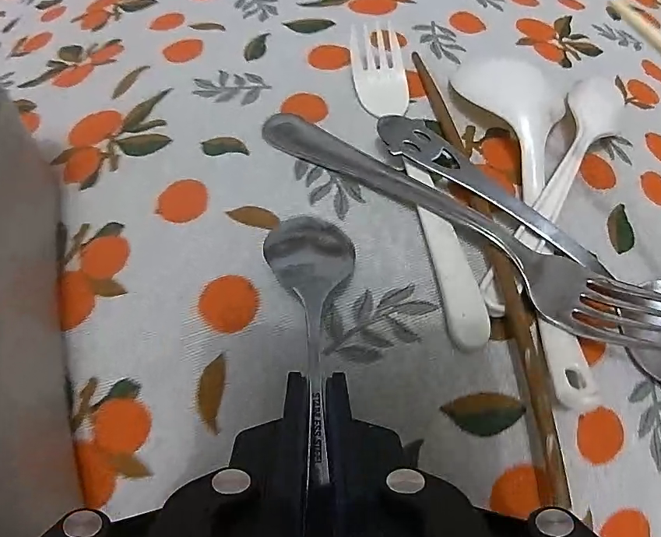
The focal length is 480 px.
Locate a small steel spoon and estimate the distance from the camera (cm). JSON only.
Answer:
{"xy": [311, 257], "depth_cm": 16.4}

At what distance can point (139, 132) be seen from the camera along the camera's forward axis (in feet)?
0.651

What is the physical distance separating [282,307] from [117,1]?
249mm

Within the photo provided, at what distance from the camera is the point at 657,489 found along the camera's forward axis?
0.122 metres

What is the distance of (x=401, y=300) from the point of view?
158 mm

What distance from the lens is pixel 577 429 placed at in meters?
0.135

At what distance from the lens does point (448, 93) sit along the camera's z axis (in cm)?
20.8

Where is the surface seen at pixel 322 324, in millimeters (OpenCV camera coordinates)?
(-2, 18, 154)

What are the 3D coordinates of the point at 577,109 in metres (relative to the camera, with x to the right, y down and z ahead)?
(0.109, -0.070, 0.182)

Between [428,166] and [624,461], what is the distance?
127 mm

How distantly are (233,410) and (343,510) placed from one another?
0.073 metres

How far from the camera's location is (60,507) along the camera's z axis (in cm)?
10.8

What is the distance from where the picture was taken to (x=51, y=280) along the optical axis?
0.155 meters

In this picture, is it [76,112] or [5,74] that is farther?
[5,74]

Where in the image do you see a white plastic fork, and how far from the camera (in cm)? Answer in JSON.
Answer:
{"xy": [384, 90], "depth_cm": 20.4}

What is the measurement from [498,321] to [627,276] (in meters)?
0.061

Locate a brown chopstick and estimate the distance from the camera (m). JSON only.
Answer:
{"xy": [529, 355], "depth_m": 0.142}

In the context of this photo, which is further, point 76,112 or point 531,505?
point 76,112

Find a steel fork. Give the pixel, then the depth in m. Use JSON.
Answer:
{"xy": [474, 226], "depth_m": 0.162}

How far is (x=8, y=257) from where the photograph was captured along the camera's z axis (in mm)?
125

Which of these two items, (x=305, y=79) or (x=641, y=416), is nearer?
(x=641, y=416)
